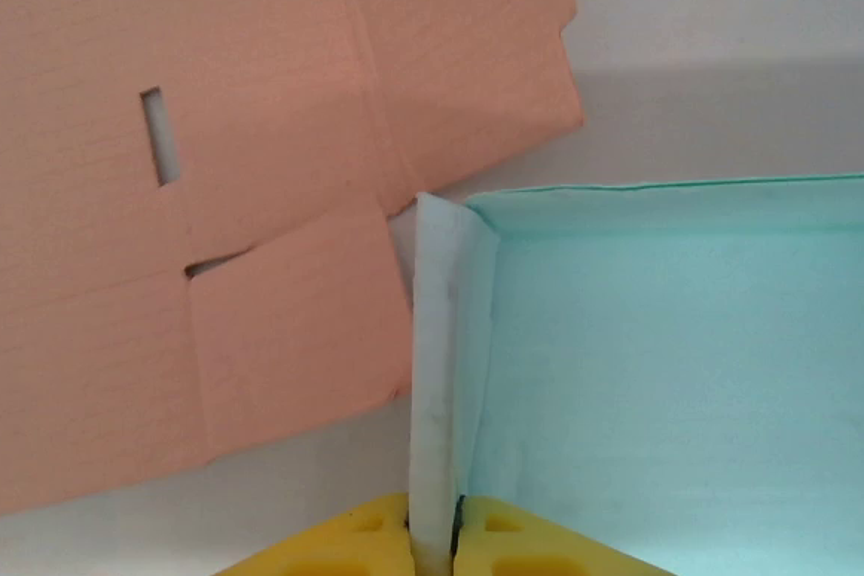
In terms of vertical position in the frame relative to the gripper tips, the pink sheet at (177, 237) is further up.
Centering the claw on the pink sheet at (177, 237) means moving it 2.1 inches left and 1.4 inches up.
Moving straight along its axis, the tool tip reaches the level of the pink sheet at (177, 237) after 1.7 inches.
